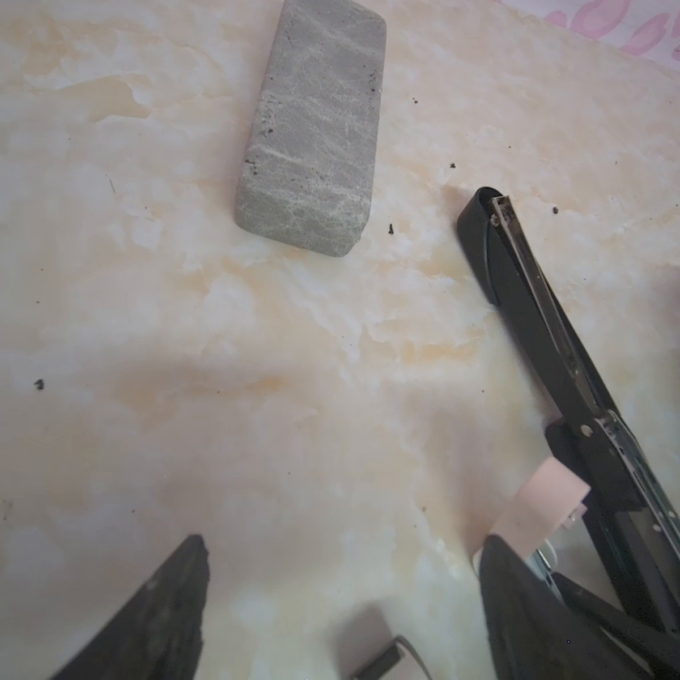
Moving the grey speckled block near <312, 136> toward the black stapler: up or down, as seen in the picture? Answer: Down.
In the photo, is the grey speckled block near <312, 136> further right or further left than the black stapler? Answer: Left.
Will moving the gripper forward by 7 centimetres undershoot the grey speckled block near <312, 136> at the fingertips? Answer: Yes.
